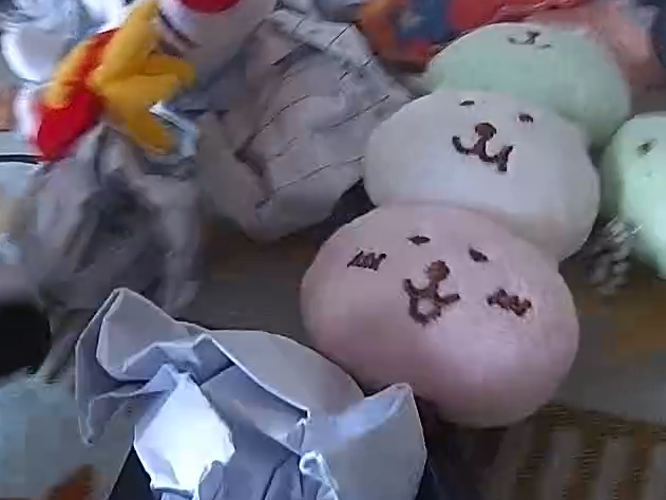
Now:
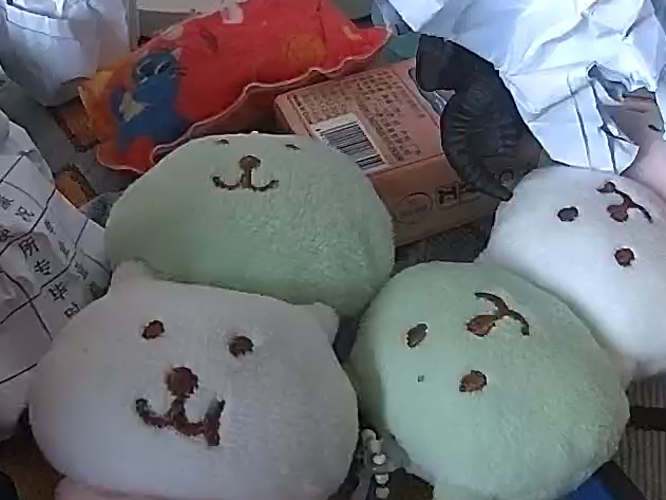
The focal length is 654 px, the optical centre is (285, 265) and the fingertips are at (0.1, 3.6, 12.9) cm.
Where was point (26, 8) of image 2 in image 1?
out of view
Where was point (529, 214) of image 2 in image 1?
out of view
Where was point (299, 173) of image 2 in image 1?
[557, 41]
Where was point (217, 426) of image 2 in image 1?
[506, 160]
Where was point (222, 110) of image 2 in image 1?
[482, 24]
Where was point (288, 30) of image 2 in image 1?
out of view
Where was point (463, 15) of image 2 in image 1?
out of view
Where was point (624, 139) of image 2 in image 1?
out of view
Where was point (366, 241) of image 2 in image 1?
[606, 89]
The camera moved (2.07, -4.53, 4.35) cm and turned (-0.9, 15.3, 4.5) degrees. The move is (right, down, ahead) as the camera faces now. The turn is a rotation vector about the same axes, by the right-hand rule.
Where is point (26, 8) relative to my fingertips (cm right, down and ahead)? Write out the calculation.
Match in image 1: out of view, so can't triangulate
Estimated depth ~ 17.6 cm
Right of the camera ~ -7.8 cm
Down from the camera ~ -7.8 cm
Offset = (right, down, depth) - fingertips = (-7.8, -7.8, 17.6) - (0.1, 3.6, 12.9) = (-7.9, -11.4, 4.7) cm
Is that point where the fingertips would close? no
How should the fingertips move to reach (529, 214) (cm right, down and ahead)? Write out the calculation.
Match in image 1: out of view, so can't triangulate
Estimated depth ~ 11.6 cm
Right of the camera ~ 4.6 cm
Down from the camera ~ -1.0 cm
Offset = (right, down, depth) - fingertips = (4.6, -1.0, 11.6) - (0.1, 3.6, 12.9) = (4.5, -4.6, -1.3) cm
Is that point where the fingertips would close? no
